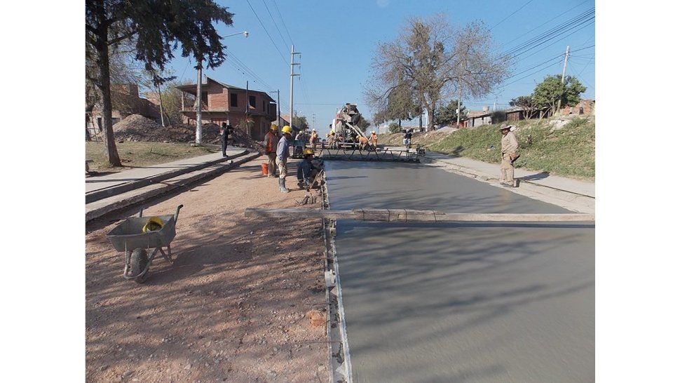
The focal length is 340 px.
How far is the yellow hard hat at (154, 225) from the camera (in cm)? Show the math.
Edges: (142, 227), (163, 223)
Physical size ~ 23.9 cm
Apparent size = sqrt((163 - 142)**2 + (227 - 223)**2) = 21 px
Distance = focal length * physical size / apparent size = 340 * 23.9 / 21 = 387.0 cm
